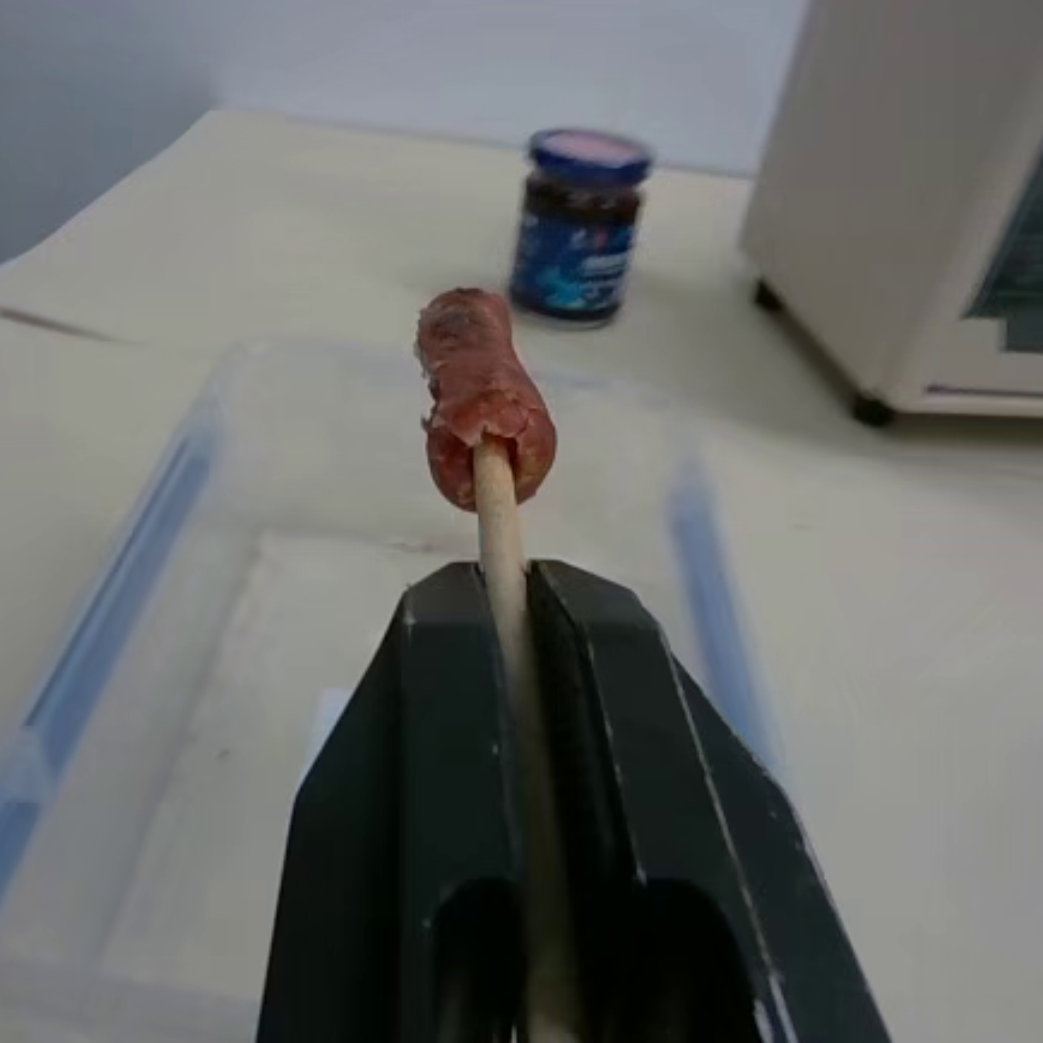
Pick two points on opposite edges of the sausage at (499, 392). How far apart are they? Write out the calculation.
True size ≈ 1.5 cm
Endpoints: (431, 406), (538, 385)
Size in pixels = √((538 - 431)² + (406 - 385)²) = 109 px
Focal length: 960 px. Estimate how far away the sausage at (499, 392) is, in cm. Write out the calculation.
Distance from the camera = focal length × true size / size in pixels = 960 × 1.5 / 109 = 13.2 cm
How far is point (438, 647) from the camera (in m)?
0.07
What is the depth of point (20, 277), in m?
0.46
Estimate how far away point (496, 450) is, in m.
0.12
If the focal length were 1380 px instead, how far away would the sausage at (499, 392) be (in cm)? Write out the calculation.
Distance from the camera = focal length × true size / size in pixels = 1380 × 1.5 / 109 = 19.0 cm
